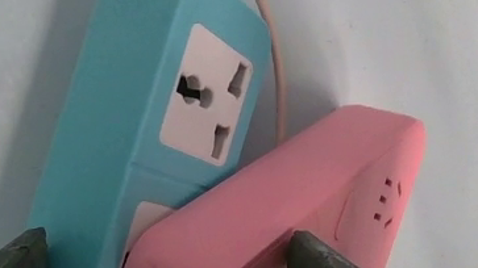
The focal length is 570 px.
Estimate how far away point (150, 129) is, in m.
0.139
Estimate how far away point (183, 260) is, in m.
0.136
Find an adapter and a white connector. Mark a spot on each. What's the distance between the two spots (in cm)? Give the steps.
Adapter: at (325, 188), depth ~ 16.1 cm
White connector: at (212, 80), depth ~ 15.1 cm
Gap across the image ~ 4.4 cm
Depth gap = 16.1 - 15.1 = 1.0 cm
Straight-line distance = sqrt(gap across the image**2 + depth gap**2) = sqrt(4.4**2 + 1.0**2) = 4.5 cm
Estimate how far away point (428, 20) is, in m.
0.258
